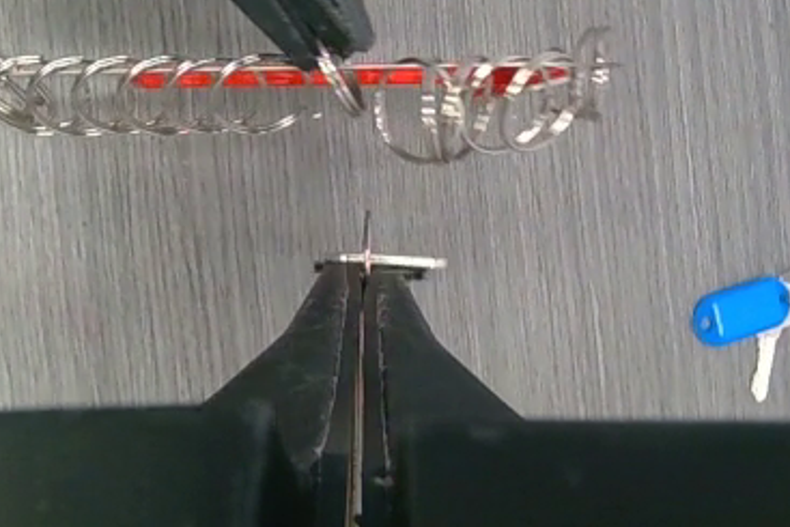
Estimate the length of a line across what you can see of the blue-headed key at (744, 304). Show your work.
Real size ≈ 2.3 cm
Endpoints: (738, 283), (753, 335)
Size in pixels = √((753 − 738)² + (335 − 283)²) = 54 px
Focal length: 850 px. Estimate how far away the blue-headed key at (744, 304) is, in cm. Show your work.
Depth = focal length × real size / size in pixels = 850 × 2.3 / 54 = 36.2 cm
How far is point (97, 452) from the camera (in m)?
0.033
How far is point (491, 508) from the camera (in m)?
0.032
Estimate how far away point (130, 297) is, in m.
0.282
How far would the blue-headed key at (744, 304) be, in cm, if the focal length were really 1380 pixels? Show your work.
Depth = focal length × real size / size in pixels = 1380 × 2.3 / 54 = 58.8 cm
